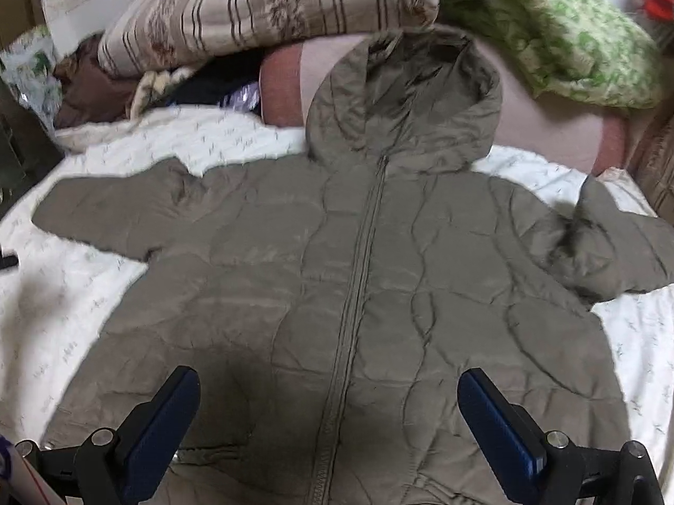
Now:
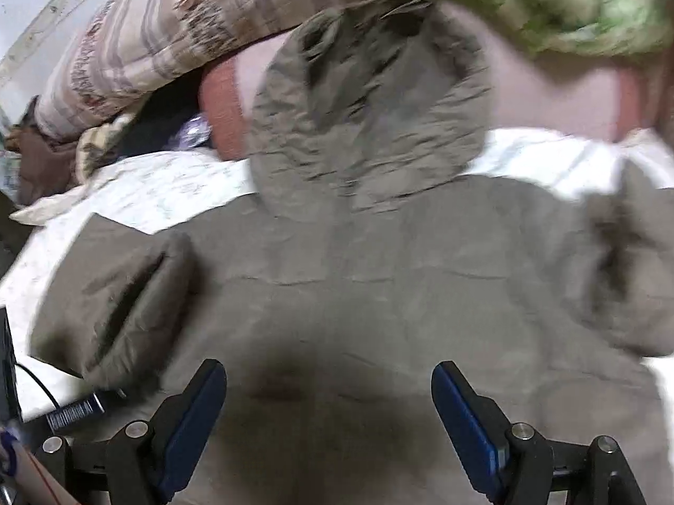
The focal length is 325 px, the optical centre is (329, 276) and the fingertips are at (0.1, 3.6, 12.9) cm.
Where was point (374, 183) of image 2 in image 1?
[404, 160]
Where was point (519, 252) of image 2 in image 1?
[504, 223]
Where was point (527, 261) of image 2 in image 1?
[508, 229]
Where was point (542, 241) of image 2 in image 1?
[521, 219]
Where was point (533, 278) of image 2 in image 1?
[511, 238]
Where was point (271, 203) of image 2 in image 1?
[324, 161]
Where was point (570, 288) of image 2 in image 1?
[536, 249]
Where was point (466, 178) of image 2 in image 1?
[470, 172]
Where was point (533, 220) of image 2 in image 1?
[517, 206]
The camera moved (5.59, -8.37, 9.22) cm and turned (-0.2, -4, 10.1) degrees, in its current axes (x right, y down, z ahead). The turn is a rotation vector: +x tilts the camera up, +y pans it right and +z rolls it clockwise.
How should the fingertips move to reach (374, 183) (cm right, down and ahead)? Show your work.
Match in image 1: (404, 160)
Lens distortion: too large to triangulate
Depth by eye ≈ 31.6 cm
Right of the camera ≈ 4.5 cm
Down from the camera ≈ -9.4 cm
From the fingertips = (right, down, depth) - fingertips = (4.5, -9.4, 31.6) - (0.1, 3.6, 12.9) = (4.4, -13.0, 18.7) cm
Between the fingers? no
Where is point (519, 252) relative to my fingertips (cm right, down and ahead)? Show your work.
Match in image 1: (504, 223)
Lens distortion: too large to triangulate
Depth by eye ≈ 24.2 cm
Right of the camera ≈ 16.2 cm
Down from the camera ≈ -2.1 cm
From the fingertips = (right, down, depth) - fingertips = (16.2, -2.1, 24.2) - (0.1, 3.6, 12.9) = (16.1, -5.7, 11.3) cm
Between the fingers? no
